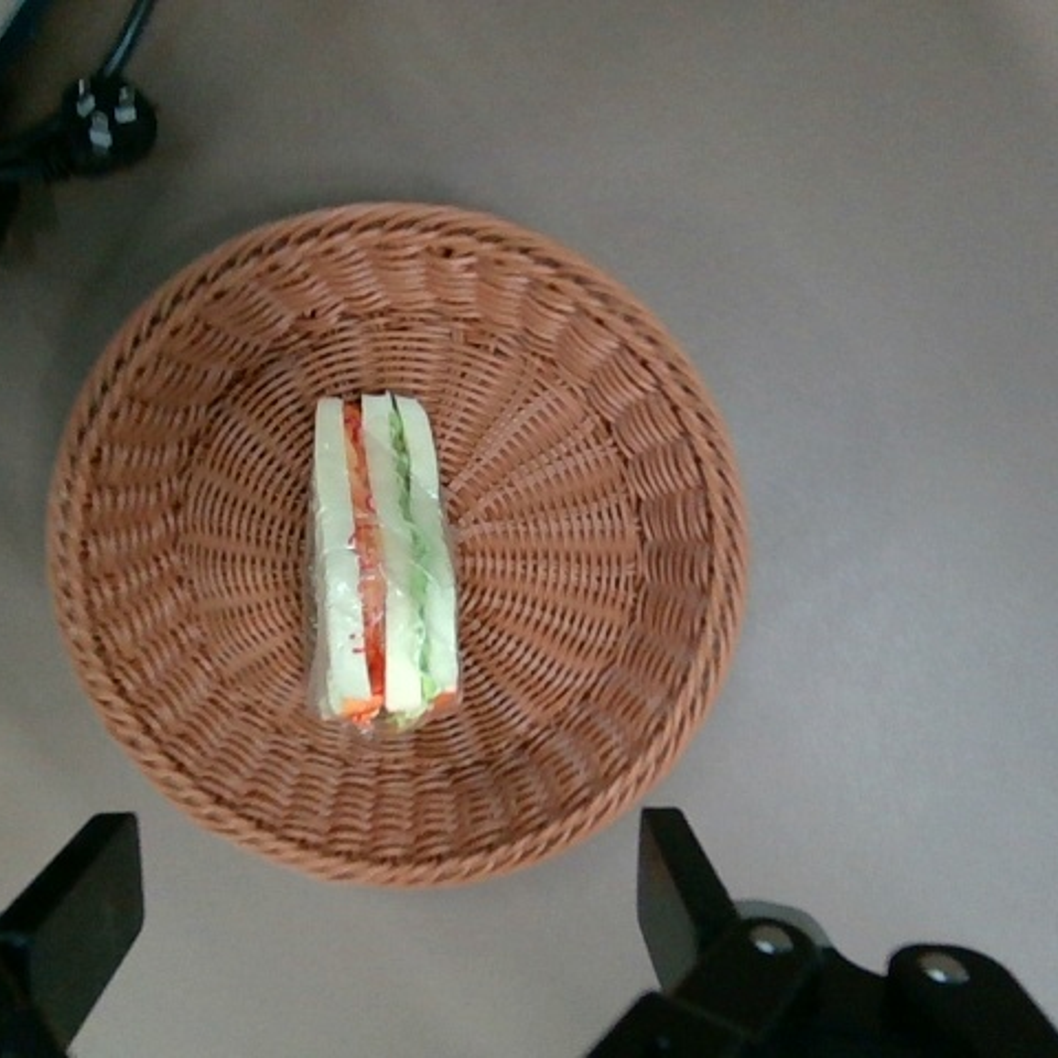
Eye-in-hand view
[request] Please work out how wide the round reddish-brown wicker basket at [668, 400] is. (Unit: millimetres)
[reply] ~291 mm
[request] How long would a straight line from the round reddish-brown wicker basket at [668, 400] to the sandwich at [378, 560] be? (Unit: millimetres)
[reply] ~135 mm
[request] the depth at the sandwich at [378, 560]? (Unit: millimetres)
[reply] ~321 mm
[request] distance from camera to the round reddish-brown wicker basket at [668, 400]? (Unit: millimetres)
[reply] ~349 mm
